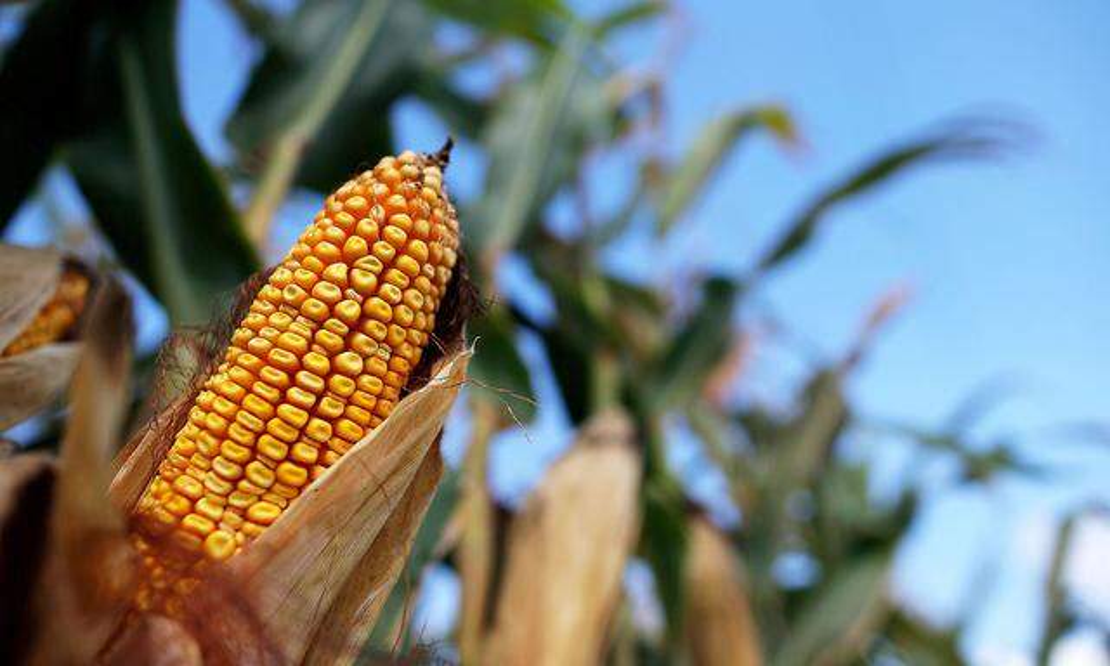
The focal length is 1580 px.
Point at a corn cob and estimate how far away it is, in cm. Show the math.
Position in the image: (306, 366)
Endpoints: (139, 602), (444, 155)
Size in pixels = sqrt((444 - 139)**2 + (602 - 155)**2) = 541 px
Real size ~ 16.0 cm
Depth = focal length * real size / size in pixels = 1580 * 16.0 / 541 = 46.7 cm
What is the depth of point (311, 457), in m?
0.463
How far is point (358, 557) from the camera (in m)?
0.444
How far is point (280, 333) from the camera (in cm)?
46.6
